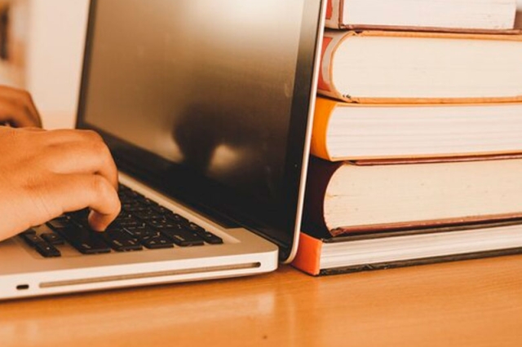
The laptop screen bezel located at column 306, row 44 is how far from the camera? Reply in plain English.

779 mm from the camera.

